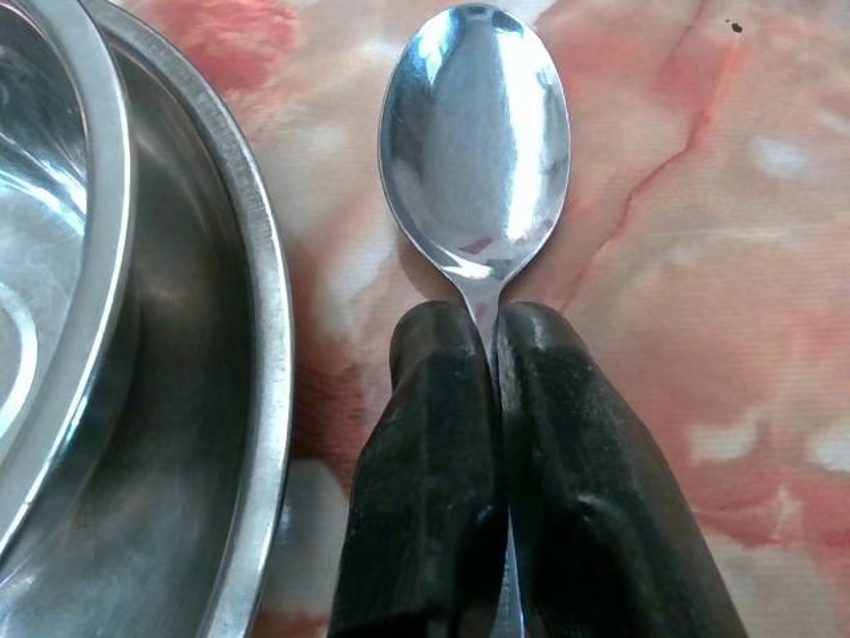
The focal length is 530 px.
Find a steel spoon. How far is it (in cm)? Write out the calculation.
Location: (474, 140)
Edge pixels: (383, 186), (566, 186)
Size in the image = 566 − 383 = 183 px
Actual size ≈ 4.2 cm
Depth = focal length × actual size / size in the image = 530 × 4.2 / 183 = 12.2 cm
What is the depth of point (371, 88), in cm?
13.0
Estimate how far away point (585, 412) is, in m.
0.06
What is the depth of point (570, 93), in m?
0.13
